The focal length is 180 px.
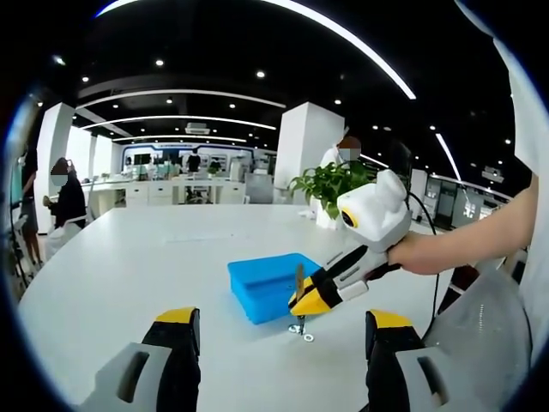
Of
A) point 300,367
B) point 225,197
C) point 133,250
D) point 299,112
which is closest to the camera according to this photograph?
point 300,367

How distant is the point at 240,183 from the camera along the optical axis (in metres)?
2.831

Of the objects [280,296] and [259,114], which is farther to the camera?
[259,114]

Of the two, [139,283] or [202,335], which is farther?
[139,283]

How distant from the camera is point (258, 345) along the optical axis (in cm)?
20.9

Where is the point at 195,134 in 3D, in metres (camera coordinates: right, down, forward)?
(-2.657, -2.661, 4.447)

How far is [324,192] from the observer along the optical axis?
76.5cm

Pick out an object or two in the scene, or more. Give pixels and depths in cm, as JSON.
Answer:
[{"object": "container", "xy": [270, 284], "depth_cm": 35.7}, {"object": "potted plant", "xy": [330, 184], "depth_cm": 72.4}, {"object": "tweezers", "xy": [299, 278], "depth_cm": 22.2}]

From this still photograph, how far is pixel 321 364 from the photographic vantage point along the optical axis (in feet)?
0.601

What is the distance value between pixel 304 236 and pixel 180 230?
46.9cm

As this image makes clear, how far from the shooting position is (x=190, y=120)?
414.8 centimetres

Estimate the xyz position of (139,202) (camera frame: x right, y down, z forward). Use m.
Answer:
(-2.102, -0.296, 1.991)

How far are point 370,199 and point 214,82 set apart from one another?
3.828 metres

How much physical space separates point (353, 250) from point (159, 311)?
1.046ft

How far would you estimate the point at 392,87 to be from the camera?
1.831 m

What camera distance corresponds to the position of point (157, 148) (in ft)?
13.981

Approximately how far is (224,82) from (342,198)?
3.760 metres

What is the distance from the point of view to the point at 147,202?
6.721ft
